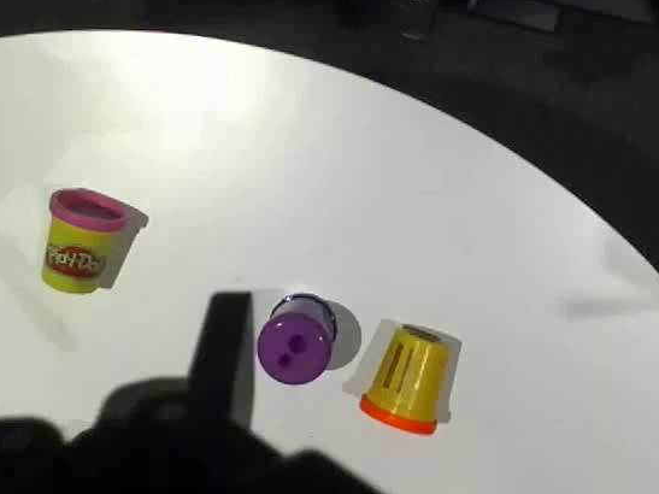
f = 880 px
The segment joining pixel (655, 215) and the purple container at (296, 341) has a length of 975 millimetres.
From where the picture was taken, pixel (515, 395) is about 590 millimetres away.
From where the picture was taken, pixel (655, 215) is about 1355 millimetres away.
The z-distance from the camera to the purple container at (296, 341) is 538 millimetres.
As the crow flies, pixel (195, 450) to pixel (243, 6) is 1304 millimetres.
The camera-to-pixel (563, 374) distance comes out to 583 millimetres.
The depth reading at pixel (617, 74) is 1320 millimetres.
